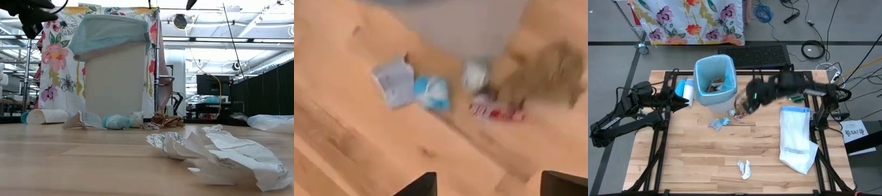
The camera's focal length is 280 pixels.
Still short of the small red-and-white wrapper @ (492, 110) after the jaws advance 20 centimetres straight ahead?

Yes

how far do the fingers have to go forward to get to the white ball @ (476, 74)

27 centimetres

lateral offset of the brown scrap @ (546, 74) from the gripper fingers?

Right: 10 centimetres

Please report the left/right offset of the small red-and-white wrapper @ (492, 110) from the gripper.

Right: 3 centimetres

